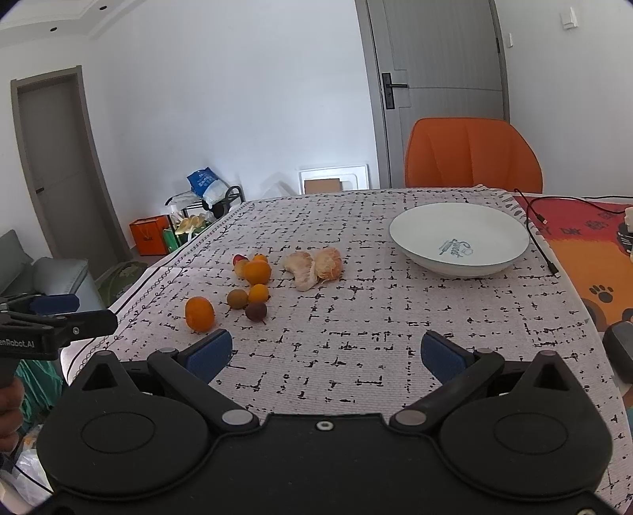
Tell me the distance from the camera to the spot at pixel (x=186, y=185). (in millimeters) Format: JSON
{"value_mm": 2196}

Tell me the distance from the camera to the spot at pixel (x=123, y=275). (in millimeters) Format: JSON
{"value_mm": 2194}

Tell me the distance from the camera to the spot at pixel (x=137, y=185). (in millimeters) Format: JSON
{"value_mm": 2284}

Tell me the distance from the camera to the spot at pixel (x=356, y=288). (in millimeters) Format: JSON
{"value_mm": 368}

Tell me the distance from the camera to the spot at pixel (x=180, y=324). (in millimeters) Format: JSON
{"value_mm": 348}

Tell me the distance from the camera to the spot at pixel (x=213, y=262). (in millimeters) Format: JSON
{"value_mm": 482}

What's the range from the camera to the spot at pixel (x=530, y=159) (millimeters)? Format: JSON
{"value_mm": 732}

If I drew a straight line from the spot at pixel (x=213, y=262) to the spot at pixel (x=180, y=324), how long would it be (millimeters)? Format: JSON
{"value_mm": 156}

